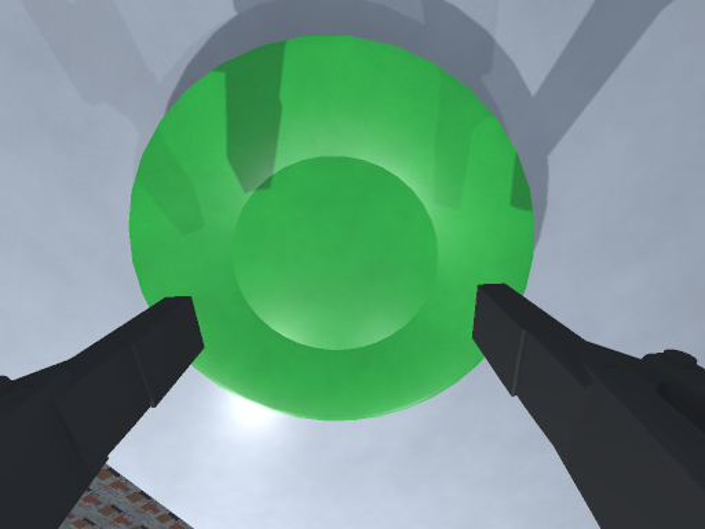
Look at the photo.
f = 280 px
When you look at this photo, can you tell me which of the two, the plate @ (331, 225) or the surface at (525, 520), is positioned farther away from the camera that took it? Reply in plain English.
Comparing the plate @ (331, 225) with the surface at (525, 520), the object at greater depth is the surface at (525, 520).
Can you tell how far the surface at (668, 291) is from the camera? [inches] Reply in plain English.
The surface at (668, 291) lies at roughly 6 in from the camera.
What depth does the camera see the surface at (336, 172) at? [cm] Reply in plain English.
The camera sees the surface at (336, 172) at a depth of 13 cm.
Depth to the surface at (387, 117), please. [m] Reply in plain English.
In camera coordinates, the surface at (387, 117) has a depth of 0.12 m.
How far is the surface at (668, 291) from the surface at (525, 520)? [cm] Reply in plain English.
Measured in 3D, the distance from the surface at (668, 291) to the surface at (525, 520) is 21 cm.
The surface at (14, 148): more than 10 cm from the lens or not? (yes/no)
yes
